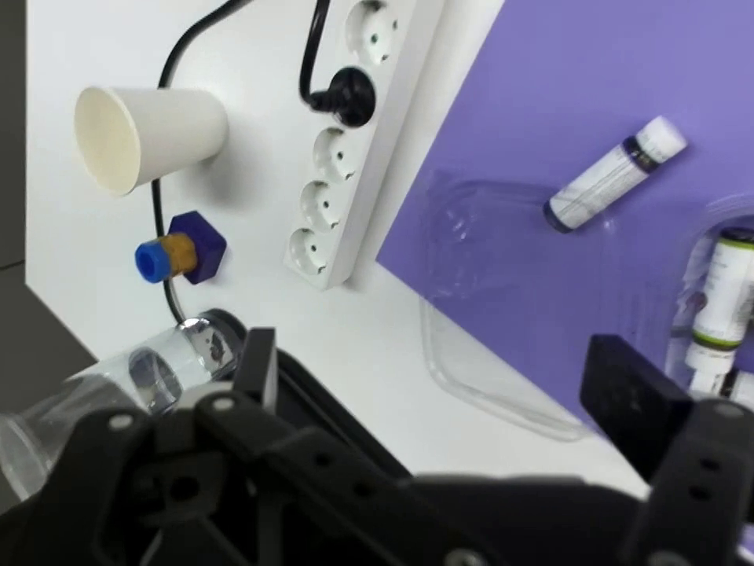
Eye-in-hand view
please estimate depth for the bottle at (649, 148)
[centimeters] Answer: 31.4 centimeters
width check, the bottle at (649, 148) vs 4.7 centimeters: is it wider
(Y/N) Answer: N
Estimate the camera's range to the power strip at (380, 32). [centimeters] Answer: 38.4 centimeters
